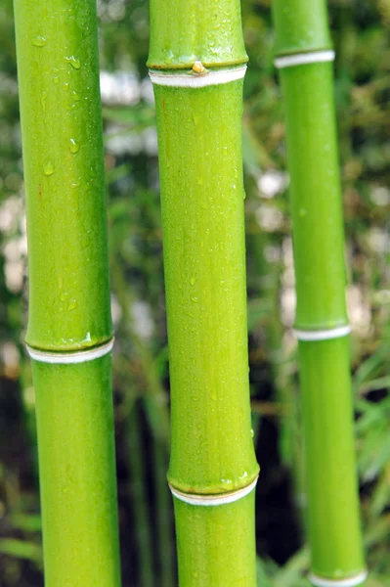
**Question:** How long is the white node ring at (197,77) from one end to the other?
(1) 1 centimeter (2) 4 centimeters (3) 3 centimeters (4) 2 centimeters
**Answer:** (2)

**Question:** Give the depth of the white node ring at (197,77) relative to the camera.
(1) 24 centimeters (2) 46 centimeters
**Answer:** (2)

